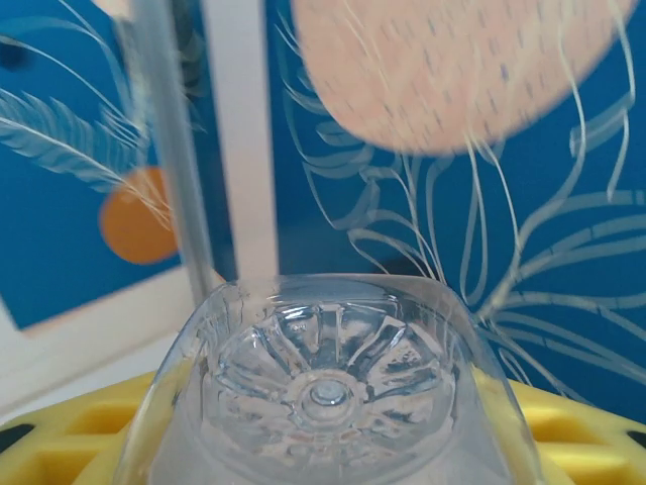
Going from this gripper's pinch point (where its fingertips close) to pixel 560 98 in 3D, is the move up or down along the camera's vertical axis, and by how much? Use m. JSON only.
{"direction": "up", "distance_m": 0.105}

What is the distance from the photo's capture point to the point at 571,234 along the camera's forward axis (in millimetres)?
212

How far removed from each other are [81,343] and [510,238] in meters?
0.658

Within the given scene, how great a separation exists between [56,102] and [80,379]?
0.436 m

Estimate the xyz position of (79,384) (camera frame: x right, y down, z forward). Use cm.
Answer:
(-39.3, 23.0, 63.8)

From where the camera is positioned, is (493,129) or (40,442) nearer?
(40,442)

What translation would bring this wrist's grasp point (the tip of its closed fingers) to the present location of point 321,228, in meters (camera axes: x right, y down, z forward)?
(-0.001, -0.047, 0.298)

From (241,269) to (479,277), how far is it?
15.55 inches

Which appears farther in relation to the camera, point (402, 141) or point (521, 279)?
point (402, 141)

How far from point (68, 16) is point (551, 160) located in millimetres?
527

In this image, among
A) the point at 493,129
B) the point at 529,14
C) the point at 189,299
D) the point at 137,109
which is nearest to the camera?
the point at 529,14

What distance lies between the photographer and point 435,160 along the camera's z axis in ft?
0.861

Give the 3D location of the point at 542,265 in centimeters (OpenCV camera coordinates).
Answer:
(13.0, 1.3, 23.0)

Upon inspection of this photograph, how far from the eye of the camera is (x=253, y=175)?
0.460 metres

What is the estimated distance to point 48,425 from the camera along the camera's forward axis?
0.063m

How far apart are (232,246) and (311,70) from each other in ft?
1.069

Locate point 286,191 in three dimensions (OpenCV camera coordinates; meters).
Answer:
(-0.037, -0.054, 0.418)

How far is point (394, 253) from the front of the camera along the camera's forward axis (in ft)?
1.059

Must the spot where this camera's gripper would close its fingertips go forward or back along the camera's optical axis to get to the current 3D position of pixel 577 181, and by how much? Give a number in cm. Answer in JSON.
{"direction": "forward", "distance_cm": 10.7}

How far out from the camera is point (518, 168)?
0.222 metres

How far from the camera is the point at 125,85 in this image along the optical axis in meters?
0.521

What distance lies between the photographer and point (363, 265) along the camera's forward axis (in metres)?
0.360

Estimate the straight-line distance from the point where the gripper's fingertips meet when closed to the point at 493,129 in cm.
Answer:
19.1

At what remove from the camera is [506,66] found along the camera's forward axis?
0.208 meters

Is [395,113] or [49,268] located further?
[49,268]

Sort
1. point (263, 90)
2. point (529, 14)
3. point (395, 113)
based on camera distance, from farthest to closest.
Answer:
point (263, 90) → point (395, 113) → point (529, 14)

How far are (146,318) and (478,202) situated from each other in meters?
0.625
